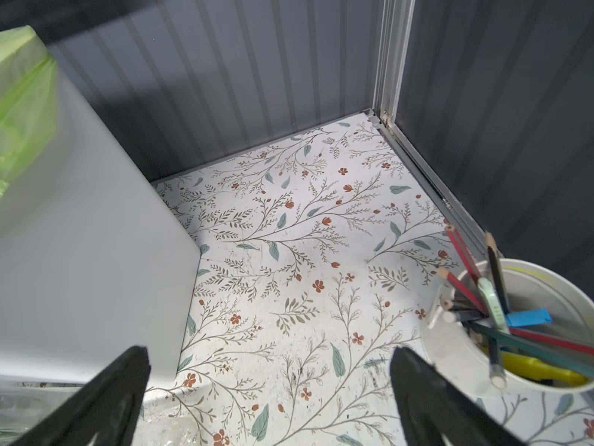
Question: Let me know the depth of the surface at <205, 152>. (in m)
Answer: 0.555 m

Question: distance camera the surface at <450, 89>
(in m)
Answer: 0.401 m

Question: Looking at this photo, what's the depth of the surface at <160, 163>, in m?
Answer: 0.545 m

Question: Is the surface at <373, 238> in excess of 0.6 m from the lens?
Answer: Nope

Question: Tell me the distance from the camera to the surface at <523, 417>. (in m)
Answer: 0.272 m

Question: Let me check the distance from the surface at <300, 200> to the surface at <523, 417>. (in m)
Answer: 0.351 m

